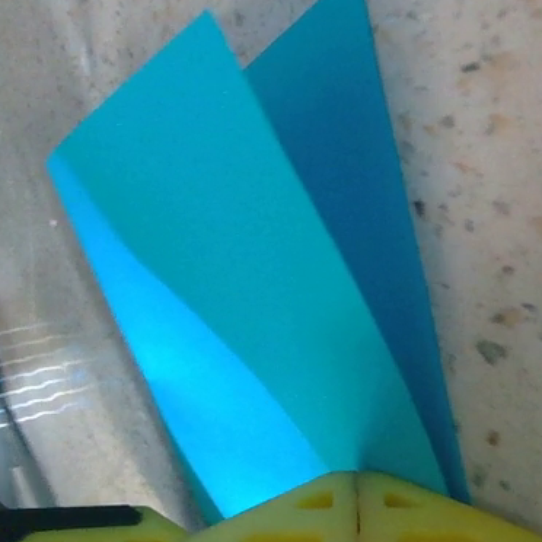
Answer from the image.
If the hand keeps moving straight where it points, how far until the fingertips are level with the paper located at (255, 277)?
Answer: 3.1 centimeters
